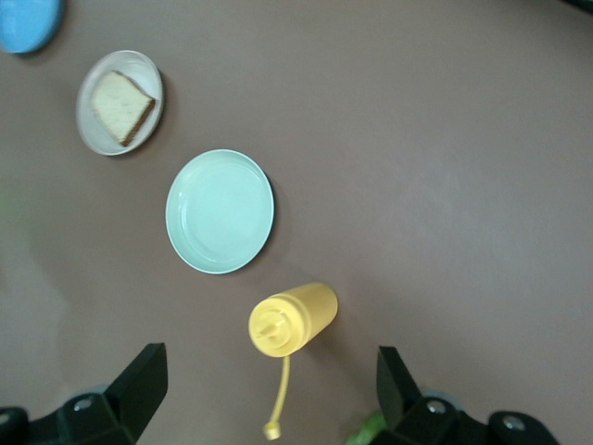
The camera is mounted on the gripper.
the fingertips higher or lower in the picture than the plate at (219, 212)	lower
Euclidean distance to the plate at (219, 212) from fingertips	450 mm
